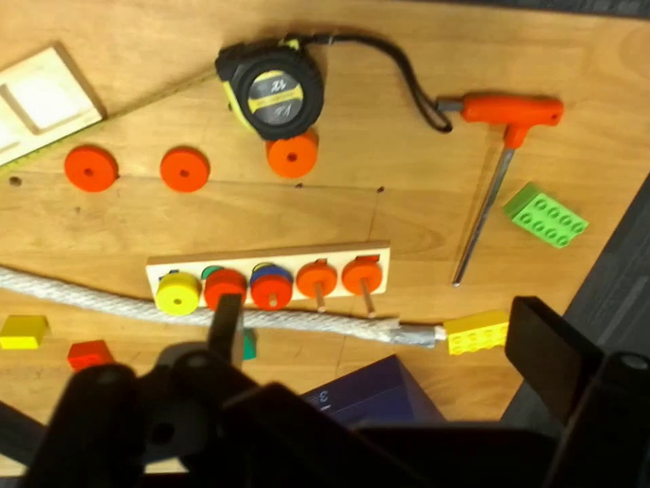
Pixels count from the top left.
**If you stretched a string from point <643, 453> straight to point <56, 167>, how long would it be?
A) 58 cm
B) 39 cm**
B

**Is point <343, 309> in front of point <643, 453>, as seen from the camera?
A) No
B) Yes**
A

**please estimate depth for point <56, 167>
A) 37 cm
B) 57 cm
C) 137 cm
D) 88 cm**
A

